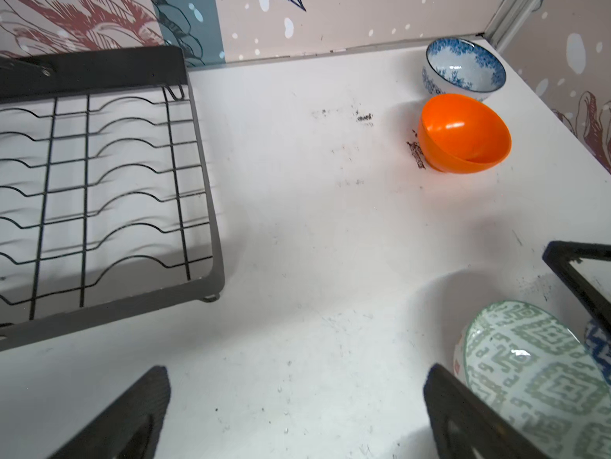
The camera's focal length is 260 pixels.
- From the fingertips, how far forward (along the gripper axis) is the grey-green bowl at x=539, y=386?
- Around 3.5 inches.
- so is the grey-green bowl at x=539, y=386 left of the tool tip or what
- No.
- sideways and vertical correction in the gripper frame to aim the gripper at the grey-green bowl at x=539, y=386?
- Right: 8.7 inches / down: 5.6 inches.
